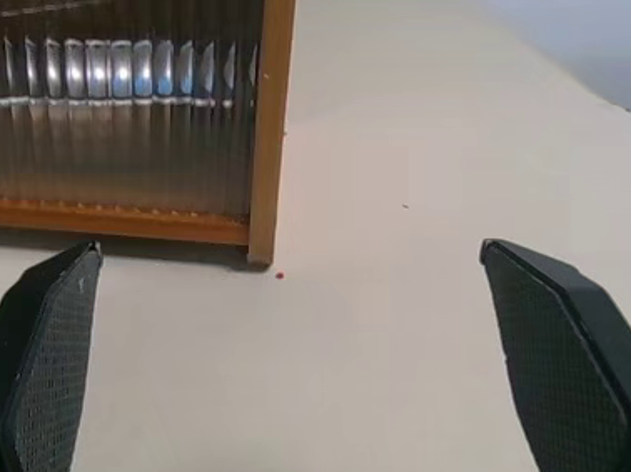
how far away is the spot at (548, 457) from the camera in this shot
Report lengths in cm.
8.9 cm
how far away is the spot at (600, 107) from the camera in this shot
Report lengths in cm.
49.3 cm
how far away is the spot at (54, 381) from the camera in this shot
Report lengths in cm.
7.9 cm
